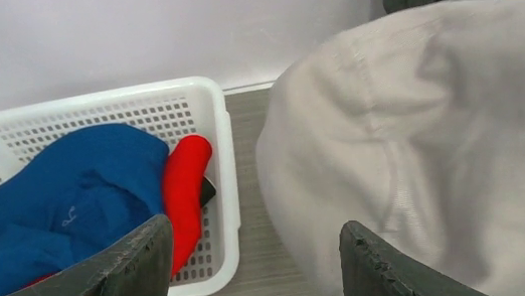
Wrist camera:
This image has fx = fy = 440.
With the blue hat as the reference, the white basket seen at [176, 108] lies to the right in the picture.
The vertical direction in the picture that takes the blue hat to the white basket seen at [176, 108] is up.
